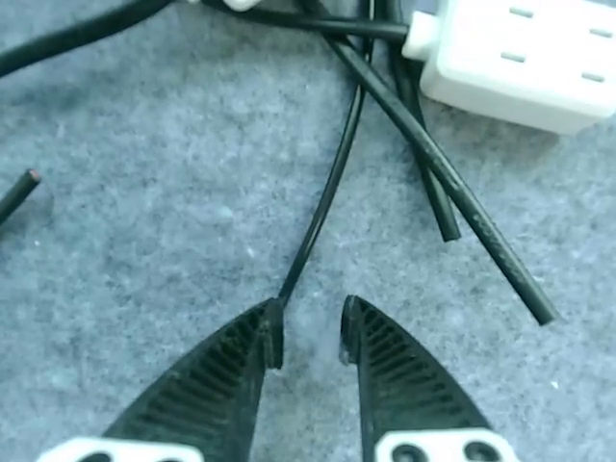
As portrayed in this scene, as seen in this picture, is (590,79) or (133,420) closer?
(133,420)

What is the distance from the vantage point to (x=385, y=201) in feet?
0.433

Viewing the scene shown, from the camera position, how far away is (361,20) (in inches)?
4.77

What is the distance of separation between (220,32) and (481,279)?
108 mm

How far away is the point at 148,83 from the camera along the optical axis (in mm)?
127

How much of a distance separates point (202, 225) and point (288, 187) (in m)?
0.028

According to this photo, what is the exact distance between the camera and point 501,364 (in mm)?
135

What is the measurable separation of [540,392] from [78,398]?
139 millimetres

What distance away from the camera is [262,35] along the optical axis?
0.422ft

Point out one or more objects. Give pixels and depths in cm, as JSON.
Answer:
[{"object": "white outlet socket", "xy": [520, 63], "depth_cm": 11.2}]

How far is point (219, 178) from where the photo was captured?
0.128 m

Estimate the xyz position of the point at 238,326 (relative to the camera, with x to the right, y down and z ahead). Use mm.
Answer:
(-20, 24, 107)

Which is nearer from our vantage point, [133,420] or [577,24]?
[133,420]

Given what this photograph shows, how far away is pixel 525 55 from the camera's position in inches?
4.40

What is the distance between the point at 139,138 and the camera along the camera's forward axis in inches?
4.98

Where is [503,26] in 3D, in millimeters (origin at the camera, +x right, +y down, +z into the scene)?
(47, -52, 111)

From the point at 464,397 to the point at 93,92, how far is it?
0.413ft
